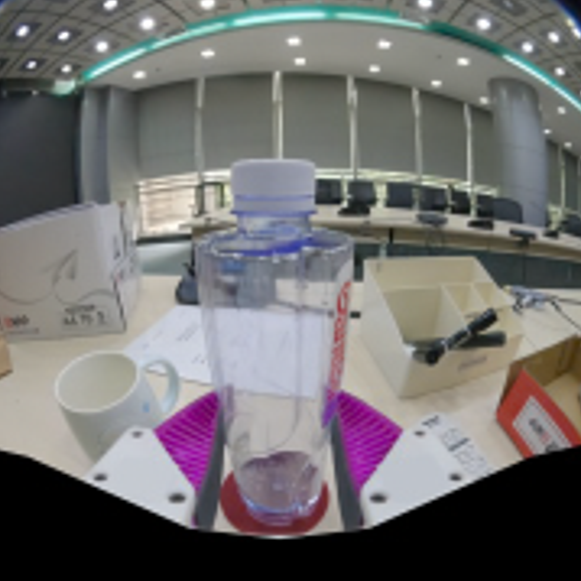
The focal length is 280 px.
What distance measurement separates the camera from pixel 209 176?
15.204 ft

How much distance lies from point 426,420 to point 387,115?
18.486ft

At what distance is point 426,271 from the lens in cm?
40.2

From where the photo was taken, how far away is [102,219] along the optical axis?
0.363 meters

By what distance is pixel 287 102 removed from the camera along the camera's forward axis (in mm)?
4247

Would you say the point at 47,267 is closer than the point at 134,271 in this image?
Yes

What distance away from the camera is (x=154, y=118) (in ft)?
13.386

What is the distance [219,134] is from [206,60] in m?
1.483

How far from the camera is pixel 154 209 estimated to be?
475.1cm

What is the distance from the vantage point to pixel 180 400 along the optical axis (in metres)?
0.295

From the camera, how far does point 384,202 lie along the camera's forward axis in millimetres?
4532

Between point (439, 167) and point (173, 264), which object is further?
point (439, 167)

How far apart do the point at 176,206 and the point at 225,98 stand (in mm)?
2190

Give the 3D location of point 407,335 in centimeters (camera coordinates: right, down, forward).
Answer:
(17.0, 6.7, 38.5)

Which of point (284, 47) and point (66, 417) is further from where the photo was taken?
point (284, 47)

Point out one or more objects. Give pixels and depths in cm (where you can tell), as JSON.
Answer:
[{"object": "red-and-white carton", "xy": [576, 394]}, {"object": "white cardboard box", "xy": [60, 267], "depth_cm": 34.7}, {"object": "pale tabletop", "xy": [436, 407], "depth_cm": 27.6}, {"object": "white mug", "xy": [111, 400]}, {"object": "clear plastic water bottle", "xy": [274, 326]}, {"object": "open box", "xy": [439, 322], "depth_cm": 37.3}]

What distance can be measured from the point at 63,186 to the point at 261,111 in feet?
11.596

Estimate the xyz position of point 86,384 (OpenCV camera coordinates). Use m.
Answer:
(-0.184, 0.088, 0.196)
